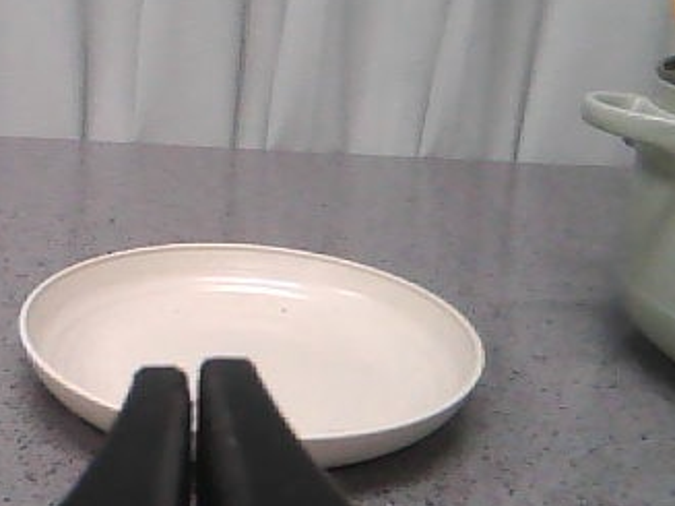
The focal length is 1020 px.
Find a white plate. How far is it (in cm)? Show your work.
Pixel: (366, 362)
Endpoints: (23, 309), (473, 385)
Apparent size = √((473 − 23)² + (385 − 309)²) = 456 px
Real size ≈ 19.0 cm
Depth = focal length × real size / apparent size = 1020 × 19.0 / 456 = 42.5 cm
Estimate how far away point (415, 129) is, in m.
0.873
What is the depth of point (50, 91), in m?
0.860
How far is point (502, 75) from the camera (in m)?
0.863
